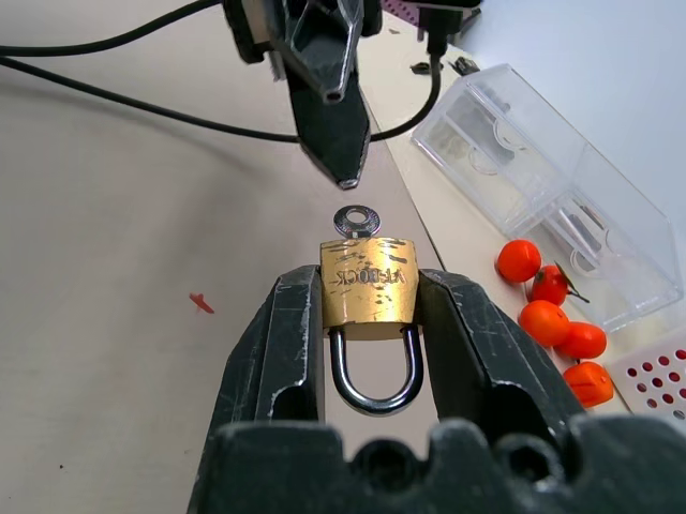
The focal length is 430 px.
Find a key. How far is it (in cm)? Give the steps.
Location: (356, 222)
Endpoints: (333, 221), (379, 221)
Size in the image = 379 - 333 = 46 px
Actual size ≈ 1.2 cm
Depth = focal length · actual size / size in the image = 430 · 1.2 / 46 = 11.2 cm
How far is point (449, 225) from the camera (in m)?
0.414
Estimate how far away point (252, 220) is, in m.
0.280
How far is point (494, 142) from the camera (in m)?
0.434
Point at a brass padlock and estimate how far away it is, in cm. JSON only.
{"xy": [369, 289], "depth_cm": 9.2}
